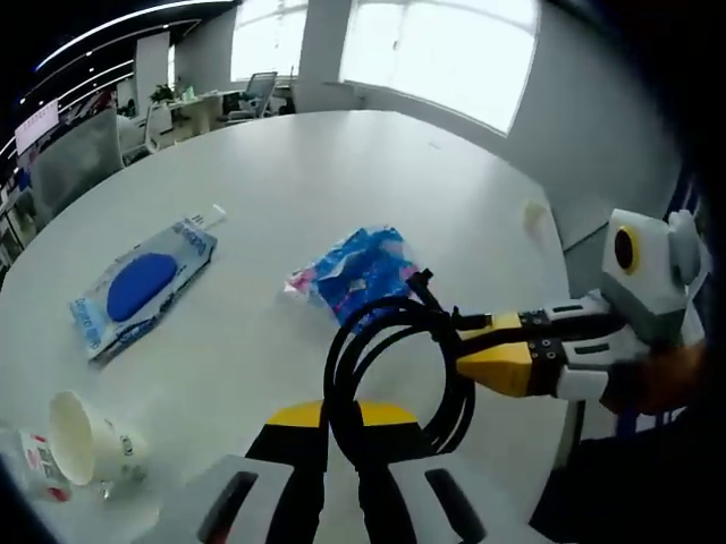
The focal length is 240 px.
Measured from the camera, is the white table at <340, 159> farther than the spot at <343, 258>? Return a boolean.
true

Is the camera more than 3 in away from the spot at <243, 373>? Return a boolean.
true

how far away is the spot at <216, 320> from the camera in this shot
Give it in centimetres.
approx. 22.2 cm

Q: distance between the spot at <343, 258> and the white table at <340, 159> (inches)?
approx. 13.6 in

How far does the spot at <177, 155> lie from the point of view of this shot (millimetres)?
approx. 498 mm

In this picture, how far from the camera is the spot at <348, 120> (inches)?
approx. 29.3 in

